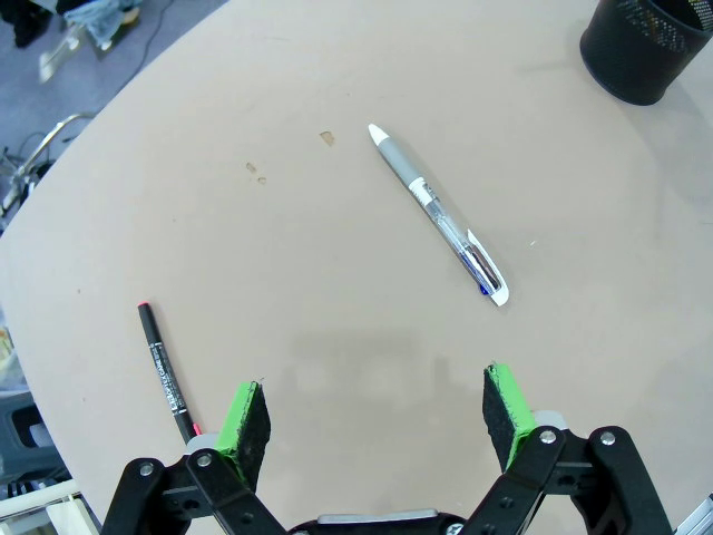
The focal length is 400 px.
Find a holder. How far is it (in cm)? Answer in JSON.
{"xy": [646, 46], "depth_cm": 17.1}
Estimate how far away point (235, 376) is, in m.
0.260
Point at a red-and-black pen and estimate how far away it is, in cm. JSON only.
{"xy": [165, 373], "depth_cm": 26.1}
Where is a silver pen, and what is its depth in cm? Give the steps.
Pixel: (440, 215)
Endpoints: (375, 124), (506, 301)
Size in the image = sqrt((506 - 375)^2 + (301 - 124)^2) = 220 px
Physical size: about 14.1 cm
Depth = focal length * physical size / size in the image = 400 * 14.1 / 220 = 25.6 cm
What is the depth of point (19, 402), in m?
1.095
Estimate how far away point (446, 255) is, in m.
0.246
